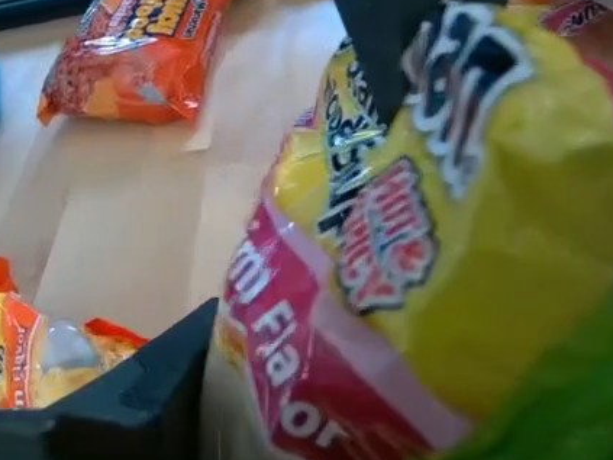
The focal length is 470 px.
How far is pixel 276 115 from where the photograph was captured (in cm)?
30.1

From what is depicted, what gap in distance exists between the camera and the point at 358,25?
0.291ft

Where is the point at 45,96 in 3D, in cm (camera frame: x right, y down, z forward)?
(-18.0, -9.2, 30.7)

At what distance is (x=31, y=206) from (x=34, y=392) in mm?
152

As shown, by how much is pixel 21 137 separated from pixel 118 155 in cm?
9.3

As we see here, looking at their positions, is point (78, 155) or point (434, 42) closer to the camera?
point (434, 42)

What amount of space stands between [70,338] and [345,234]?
17.4cm

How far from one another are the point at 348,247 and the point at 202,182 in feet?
0.75

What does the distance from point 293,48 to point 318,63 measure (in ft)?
0.09

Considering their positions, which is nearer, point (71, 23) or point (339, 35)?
point (339, 35)

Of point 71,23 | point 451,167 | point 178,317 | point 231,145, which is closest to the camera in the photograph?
point 451,167

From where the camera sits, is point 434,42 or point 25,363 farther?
point 25,363

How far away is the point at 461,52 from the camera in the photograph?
0.06 m

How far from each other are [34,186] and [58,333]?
150mm

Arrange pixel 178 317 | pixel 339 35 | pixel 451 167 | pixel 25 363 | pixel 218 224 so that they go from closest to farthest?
pixel 451 167
pixel 25 363
pixel 178 317
pixel 218 224
pixel 339 35

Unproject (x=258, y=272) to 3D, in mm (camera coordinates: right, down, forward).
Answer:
(-8, 7, 76)

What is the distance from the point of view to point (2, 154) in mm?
325

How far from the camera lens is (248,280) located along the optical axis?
7.6cm

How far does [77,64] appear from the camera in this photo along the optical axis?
306 millimetres

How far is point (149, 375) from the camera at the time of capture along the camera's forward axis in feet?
0.22

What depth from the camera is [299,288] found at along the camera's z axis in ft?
0.23

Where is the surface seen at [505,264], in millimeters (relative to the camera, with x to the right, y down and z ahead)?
(20, 4, 51)

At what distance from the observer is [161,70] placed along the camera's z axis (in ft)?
0.98
